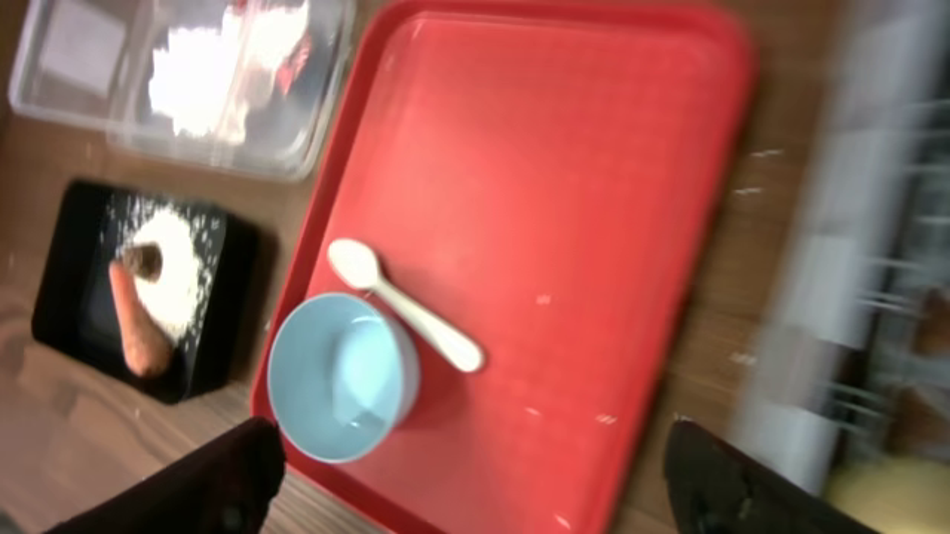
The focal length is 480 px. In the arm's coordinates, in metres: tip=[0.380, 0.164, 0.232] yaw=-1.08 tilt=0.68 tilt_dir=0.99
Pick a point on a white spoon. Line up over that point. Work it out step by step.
White spoon: at (354, 261)
Going straight down, the gripper lands at: (604, 371)
Error right in the image ≈ -0.194 m
Error up in the image ≈ 0.083 m
Image right, in the arm's axes = (cos(yaw), sin(yaw)) = (cos(-1.08), sin(-1.08)) = (0.471, -0.882)
Image up, in the arm's axes = (-sin(yaw), cos(yaw)) = (0.882, 0.471)
Move = error right × image right + error up × image up = -0.194 × (0.471, -0.882) + 0.083 × (0.882, 0.471) = (-0.018, 0.210) m
Target = tip + move = (0.380, 0.164) + (-0.018, 0.210) = (0.362, 0.374) m
Distance to move = √((-0.018)² + 0.210²) = 0.211 m
Lined up before moving (within 0.02 m)? 0.211 ≥ 0.02, so no
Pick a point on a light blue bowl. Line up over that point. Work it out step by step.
Light blue bowl: at (345, 361)
Going straight down, the gripper lands at: (604, 371)
Error right in the image ≈ -0.205 m
Error up in the image ≈ 0.003 m
Image right, in the arm's axes = (cos(yaw), sin(yaw)) = (cos(-1.08), sin(-1.08)) = (0.471, -0.882)
Image up, in the arm's axes = (-sin(yaw), cos(yaw)) = (0.882, 0.471)
Move = error right × image right + error up × image up = -0.205 × (0.471, -0.882) + 0.003 × (0.882, 0.471) = (-0.094, 0.182) m
Target = tip + move = (0.380, 0.164) + (-0.094, 0.182) = (0.286, 0.346) m
Distance to move = √((-0.094)² + 0.182²) = 0.205 m
Lined up before moving (within 0.02 m)? 0.205 ≥ 0.02, so no
